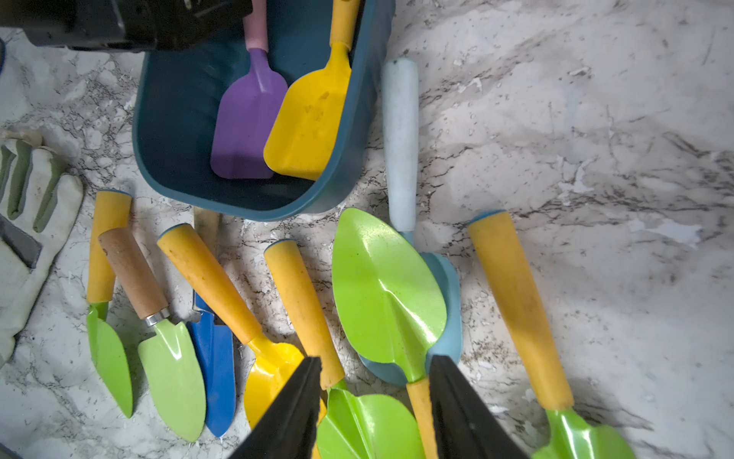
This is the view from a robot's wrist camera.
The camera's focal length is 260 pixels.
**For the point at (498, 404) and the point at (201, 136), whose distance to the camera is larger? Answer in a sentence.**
Between the point at (498, 404) and the point at (201, 136), the greater distance from the camera belongs to the point at (201, 136).

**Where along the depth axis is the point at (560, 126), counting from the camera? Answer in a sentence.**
Seen from the camera, the point at (560, 126) lies at a depth of 16.4 cm.

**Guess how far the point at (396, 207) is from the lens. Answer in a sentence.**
Relative to the camera, the point at (396, 207) sits at a depth of 16.7 cm.

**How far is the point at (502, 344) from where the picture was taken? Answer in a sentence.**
The point at (502, 344) lies at roughly 16.7 cm from the camera.

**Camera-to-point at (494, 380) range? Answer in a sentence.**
The point at (494, 380) appears at a camera distance of 16.7 cm.

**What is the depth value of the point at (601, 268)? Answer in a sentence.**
The z-distance from the camera to the point at (601, 268) is 15.4 cm.

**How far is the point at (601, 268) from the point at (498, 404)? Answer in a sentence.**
Going straight from the point at (601, 268) to the point at (498, 404) covers 10.1 cm.

